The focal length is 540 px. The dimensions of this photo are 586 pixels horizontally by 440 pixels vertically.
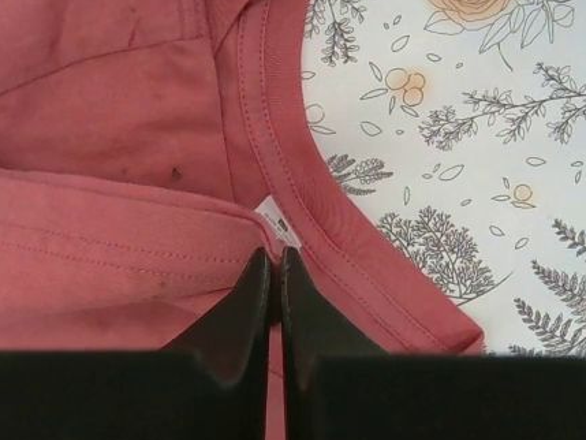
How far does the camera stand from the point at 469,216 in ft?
0.747

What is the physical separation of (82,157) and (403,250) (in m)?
0.136

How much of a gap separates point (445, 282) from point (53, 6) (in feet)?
0.625

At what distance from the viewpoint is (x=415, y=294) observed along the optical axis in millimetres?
227

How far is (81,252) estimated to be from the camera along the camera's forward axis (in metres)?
0.158

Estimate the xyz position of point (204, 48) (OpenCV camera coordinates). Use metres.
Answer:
(-0.034, -0.065, 0.200)

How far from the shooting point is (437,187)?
0.739 ft

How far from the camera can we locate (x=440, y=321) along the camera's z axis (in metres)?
0.229

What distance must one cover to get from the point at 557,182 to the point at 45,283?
20.1 cm

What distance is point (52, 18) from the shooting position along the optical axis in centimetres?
19.2

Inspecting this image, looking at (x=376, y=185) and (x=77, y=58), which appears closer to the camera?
(x=77, y=58)

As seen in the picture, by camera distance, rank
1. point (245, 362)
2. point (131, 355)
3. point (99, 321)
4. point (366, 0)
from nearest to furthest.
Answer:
point (131, 355) → point (245, 362) → point (99, 321) → point (366, 0)

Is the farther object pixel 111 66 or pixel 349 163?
pixel 349 163

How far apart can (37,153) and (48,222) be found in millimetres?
61

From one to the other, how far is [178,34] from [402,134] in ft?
0.320

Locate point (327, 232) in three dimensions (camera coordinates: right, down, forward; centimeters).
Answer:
(1.4, 0.5, 22.0)

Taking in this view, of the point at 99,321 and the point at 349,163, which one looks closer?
the point at 99,321

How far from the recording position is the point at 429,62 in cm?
21.7

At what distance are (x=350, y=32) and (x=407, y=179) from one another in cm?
6.5

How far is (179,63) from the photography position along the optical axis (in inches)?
7.93

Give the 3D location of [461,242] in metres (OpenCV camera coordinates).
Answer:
(0.071, 0.009, 0.230)

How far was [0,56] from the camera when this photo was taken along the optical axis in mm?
193

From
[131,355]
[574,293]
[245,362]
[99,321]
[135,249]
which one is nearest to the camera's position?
[131,355]
